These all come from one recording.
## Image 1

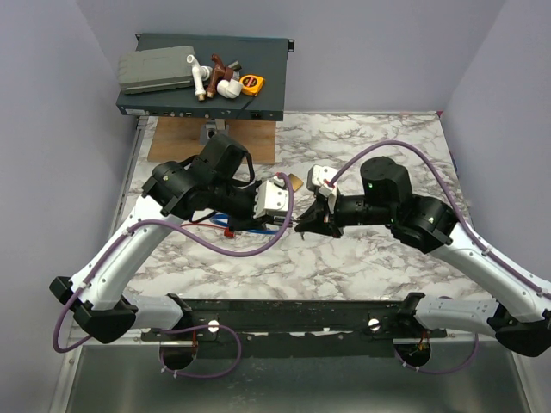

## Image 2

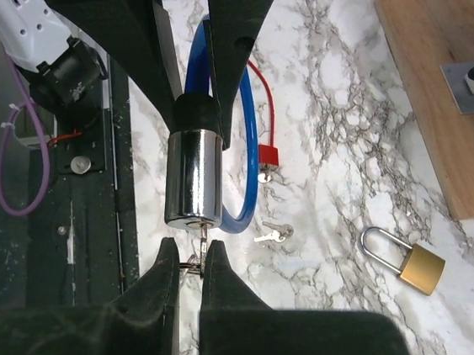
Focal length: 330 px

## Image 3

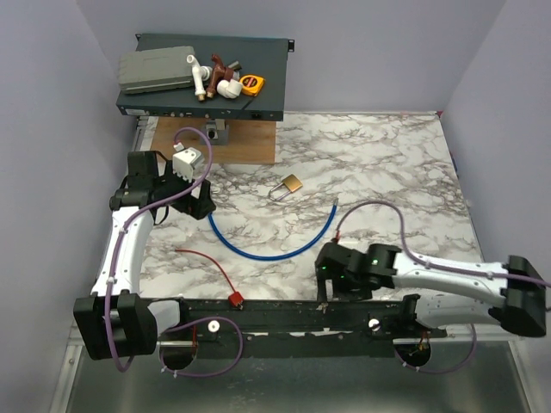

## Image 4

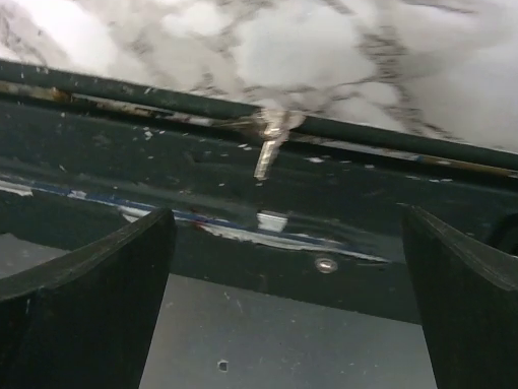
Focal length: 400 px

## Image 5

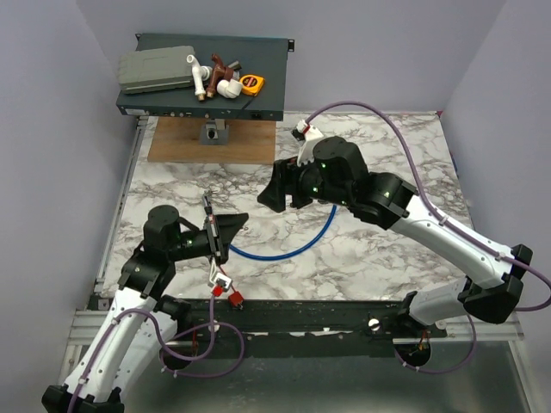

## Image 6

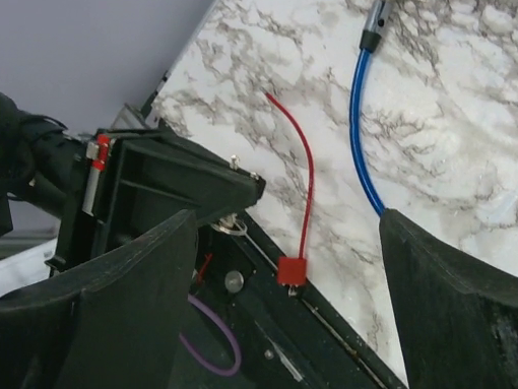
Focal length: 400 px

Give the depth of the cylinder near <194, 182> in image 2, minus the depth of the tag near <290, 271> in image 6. -34.0 centimeters
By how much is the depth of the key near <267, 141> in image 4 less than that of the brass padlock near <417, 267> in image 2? 24.9 centimeters
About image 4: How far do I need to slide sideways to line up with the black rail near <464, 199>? right 8.5 centimeters
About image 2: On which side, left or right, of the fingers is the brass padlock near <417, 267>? right
